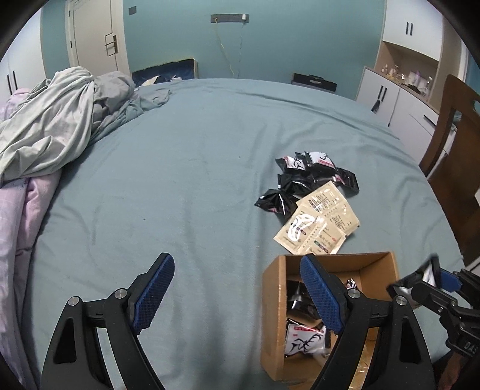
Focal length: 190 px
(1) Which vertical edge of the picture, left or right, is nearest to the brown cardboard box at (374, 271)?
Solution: Right
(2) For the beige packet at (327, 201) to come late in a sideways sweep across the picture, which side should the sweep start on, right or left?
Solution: Left
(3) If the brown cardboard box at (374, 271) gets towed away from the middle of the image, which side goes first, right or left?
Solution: Right
